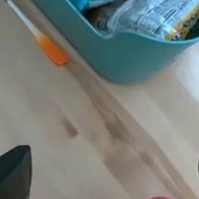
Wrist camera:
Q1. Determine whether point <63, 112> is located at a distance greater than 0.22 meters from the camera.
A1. yes

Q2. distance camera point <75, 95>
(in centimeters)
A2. Depth: 34.2 centimeters.

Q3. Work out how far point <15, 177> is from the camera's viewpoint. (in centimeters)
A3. The depth is 8.8 centimeters.

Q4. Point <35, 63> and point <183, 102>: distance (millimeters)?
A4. My estimate is 166 millimeters.

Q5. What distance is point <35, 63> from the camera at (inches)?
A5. Maybe 13.6 inches.

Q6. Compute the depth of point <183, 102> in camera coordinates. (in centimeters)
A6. It's 36.9 centimeters away.

